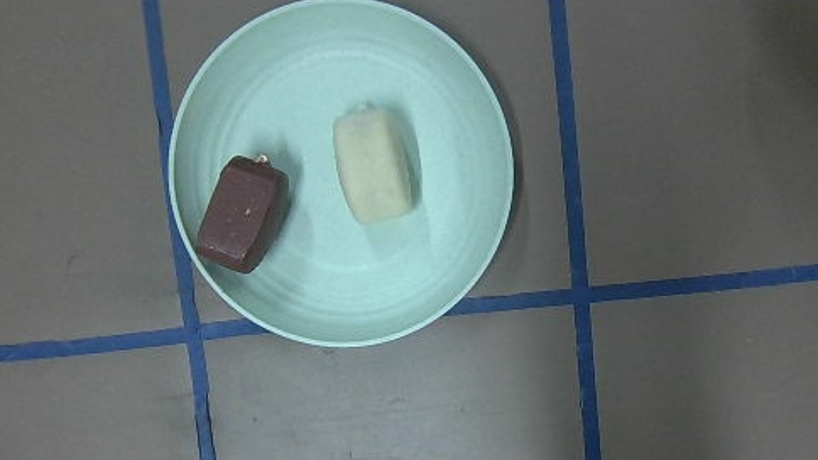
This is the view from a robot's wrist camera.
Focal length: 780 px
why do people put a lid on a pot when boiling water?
it keeps the heat in so the water boils faster.
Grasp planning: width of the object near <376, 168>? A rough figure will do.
4 cm
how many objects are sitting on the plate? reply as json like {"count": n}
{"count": 2}
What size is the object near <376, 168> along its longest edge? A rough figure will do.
7 cm
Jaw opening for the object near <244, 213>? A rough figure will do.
4 cm
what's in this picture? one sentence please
a pale mint green plate holding a dark brown block-shaped object and a cream one, on a grey surface marked with lines of blue tape.
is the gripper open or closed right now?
can't tell, the gripper isn't visible in this photo.
